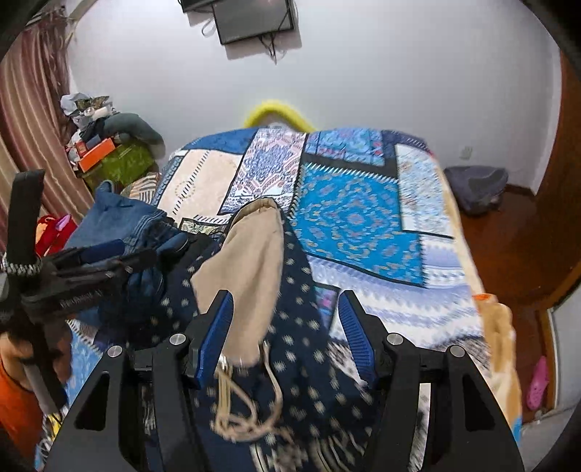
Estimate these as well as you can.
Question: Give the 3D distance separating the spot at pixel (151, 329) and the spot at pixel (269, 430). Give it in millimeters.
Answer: around 186 mm

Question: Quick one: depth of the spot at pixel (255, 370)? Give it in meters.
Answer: around 0.195 m

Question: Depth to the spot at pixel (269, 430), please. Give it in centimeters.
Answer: around 16.3 cm

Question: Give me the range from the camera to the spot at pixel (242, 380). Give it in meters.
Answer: around 0.181 m

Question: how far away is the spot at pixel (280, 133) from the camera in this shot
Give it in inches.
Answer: around 21.7 in

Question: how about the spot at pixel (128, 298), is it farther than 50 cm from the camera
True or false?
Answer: false

